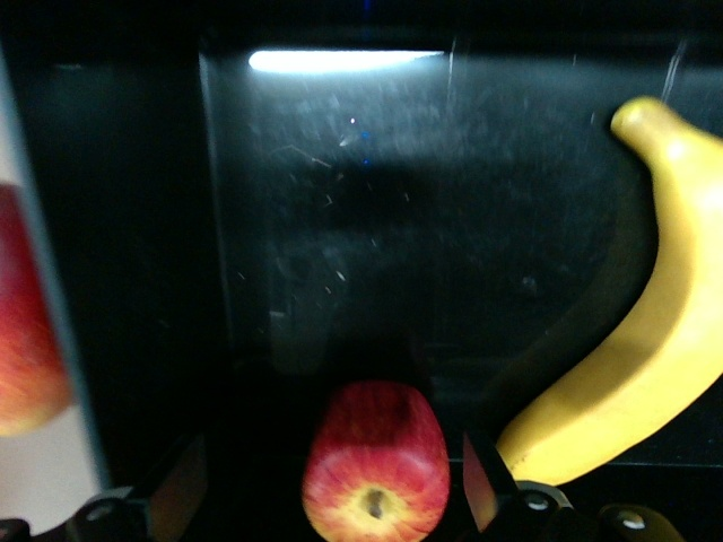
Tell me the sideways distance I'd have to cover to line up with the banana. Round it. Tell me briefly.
Roughly 13 cm right for the banana.
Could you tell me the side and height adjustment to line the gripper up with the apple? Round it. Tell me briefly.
The move is 1 cm right and 2 cm down.
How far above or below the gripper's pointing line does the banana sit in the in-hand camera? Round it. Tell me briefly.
Nudge it 2 cm up.
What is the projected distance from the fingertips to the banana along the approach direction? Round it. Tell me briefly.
About 3 cm, forward only.
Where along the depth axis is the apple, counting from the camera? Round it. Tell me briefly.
Somewhere near 18 cm.
